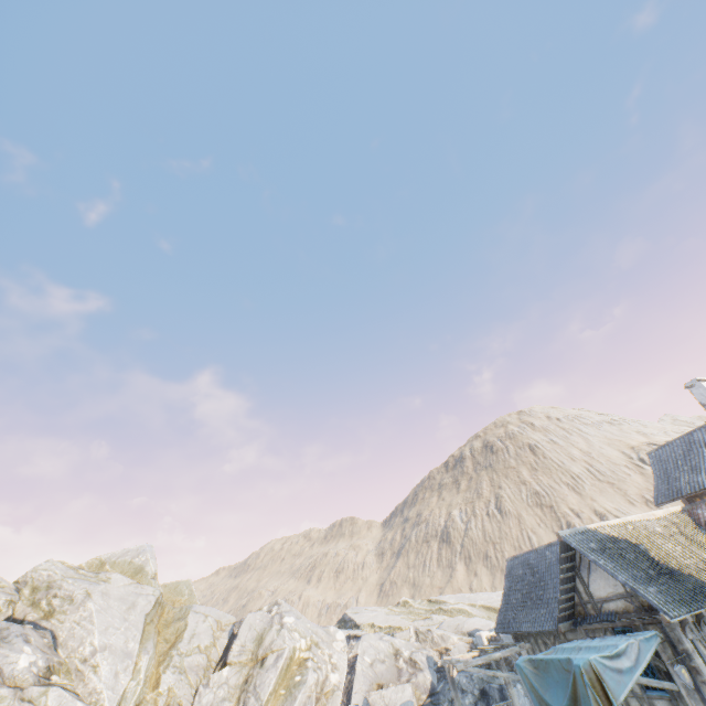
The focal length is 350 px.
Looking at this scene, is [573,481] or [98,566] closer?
[98,566]

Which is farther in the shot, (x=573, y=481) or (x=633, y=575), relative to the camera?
(x=573, y=481)

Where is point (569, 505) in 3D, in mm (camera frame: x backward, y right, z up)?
(-67688, 41564, -29296)

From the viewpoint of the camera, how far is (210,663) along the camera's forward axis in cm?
2038

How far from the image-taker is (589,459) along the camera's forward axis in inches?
3118

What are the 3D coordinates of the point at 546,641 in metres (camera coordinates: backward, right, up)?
(-15.88, 8.71, -12.98)

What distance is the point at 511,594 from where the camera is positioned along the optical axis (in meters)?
18.9

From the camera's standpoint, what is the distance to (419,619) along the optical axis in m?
30.7

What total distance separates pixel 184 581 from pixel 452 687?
2139 cm

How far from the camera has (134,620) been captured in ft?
63.7

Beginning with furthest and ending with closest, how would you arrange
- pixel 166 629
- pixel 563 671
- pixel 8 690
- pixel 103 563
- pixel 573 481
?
pixel 573 481
pixel 103 563
pixel 166 629
pixel 8 690
pixel 563 671

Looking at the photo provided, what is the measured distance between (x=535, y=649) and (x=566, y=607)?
4.07 m

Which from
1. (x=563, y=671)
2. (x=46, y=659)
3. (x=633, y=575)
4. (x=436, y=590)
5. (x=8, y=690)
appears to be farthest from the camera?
(x=436, y=590)

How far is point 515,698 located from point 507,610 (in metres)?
3.45

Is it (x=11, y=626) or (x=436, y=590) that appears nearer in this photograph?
(x=11, y=626)

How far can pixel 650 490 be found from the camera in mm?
64312

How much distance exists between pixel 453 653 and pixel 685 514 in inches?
644

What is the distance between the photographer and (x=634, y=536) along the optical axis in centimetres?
1449

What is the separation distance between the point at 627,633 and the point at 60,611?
2548cm

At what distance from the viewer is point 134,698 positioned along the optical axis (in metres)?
16.5

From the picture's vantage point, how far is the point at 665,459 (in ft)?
70.1

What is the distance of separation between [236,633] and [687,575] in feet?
76.3

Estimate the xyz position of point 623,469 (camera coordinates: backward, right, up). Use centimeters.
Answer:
(-7244, 5557, -2388)
